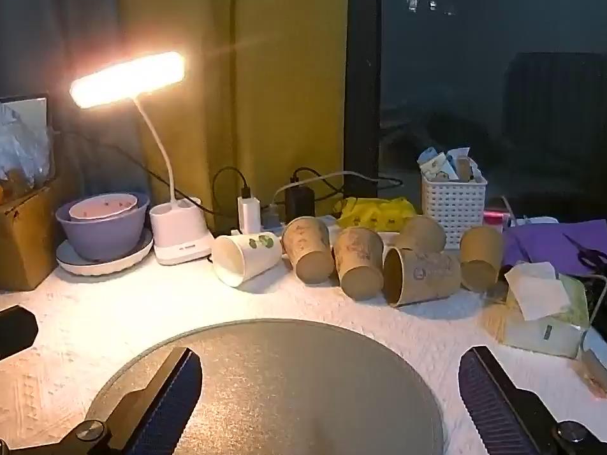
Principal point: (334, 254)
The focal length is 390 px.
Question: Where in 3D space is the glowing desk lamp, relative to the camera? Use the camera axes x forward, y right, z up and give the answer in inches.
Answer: (23.5, -9.4, 0.8)

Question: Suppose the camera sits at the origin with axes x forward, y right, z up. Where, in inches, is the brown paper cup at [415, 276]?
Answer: (17.5, 3.8, -1.4)

